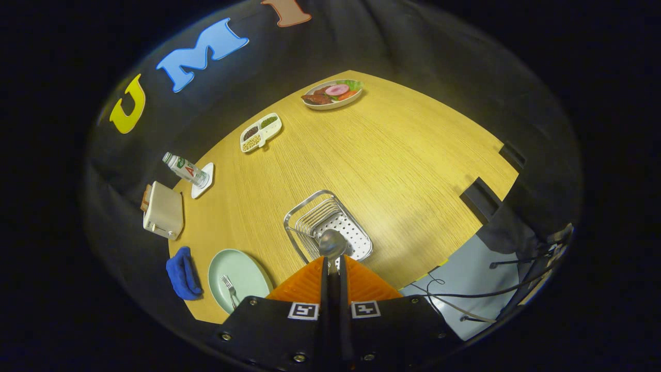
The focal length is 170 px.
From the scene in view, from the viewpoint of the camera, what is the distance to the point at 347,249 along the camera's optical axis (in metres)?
0.239

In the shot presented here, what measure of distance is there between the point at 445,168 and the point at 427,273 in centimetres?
20.6

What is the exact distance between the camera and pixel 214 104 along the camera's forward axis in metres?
0.464

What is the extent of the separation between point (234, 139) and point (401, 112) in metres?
0.623

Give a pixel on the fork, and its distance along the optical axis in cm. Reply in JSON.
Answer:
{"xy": [231, 290], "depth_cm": 25.3}

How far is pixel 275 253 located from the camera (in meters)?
0.279

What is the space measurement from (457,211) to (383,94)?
455 mm

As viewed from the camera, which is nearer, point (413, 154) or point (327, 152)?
point (413, 154)

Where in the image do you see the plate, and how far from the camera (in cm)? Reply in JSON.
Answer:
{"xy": [248, 274], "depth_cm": 26.3}

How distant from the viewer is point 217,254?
277mm

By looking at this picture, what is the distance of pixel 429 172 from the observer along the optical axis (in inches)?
10.42

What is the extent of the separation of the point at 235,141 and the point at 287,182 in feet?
1.381

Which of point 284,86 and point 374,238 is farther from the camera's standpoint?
point 284,86

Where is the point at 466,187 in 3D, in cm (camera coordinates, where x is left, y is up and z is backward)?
(-22.3, 1.0, -22.3)

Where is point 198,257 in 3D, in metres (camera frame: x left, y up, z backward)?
(0.402, -0.217, -0.337)

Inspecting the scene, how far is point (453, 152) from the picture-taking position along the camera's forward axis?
0.266 metres

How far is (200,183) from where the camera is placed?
0.461 m

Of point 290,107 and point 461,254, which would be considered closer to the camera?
point 290,107

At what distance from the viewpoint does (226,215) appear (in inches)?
14.68

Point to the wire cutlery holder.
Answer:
(327, 225)
